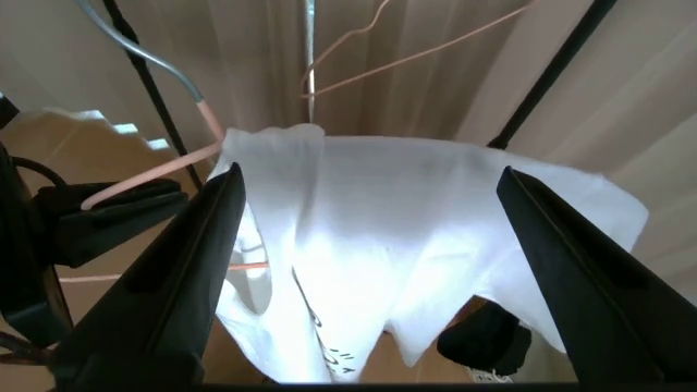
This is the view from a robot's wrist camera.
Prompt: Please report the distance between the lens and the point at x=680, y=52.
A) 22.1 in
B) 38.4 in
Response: A

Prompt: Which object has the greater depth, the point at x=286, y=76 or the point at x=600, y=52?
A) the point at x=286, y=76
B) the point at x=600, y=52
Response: A

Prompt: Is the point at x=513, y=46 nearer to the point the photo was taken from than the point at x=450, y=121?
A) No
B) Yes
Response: B

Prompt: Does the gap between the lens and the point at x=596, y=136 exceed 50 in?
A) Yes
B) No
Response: B

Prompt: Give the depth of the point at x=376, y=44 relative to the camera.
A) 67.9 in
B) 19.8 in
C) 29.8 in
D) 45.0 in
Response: C

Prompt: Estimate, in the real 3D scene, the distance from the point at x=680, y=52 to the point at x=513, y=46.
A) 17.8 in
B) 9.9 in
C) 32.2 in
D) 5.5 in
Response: B

